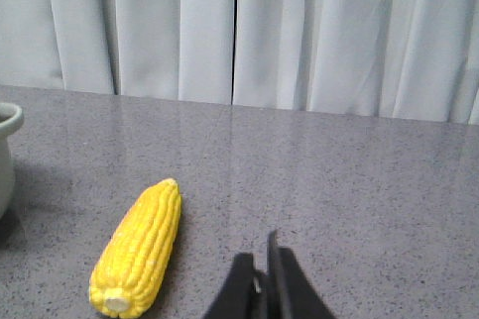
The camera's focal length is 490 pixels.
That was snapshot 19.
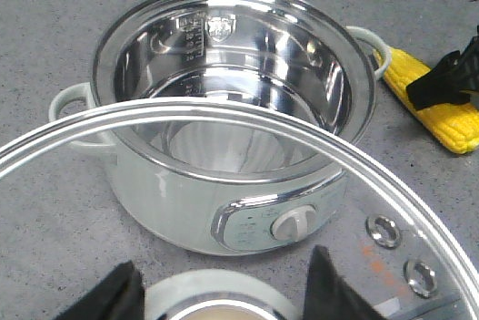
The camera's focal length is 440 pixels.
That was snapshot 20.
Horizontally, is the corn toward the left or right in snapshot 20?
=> Right
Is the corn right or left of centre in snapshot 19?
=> Left
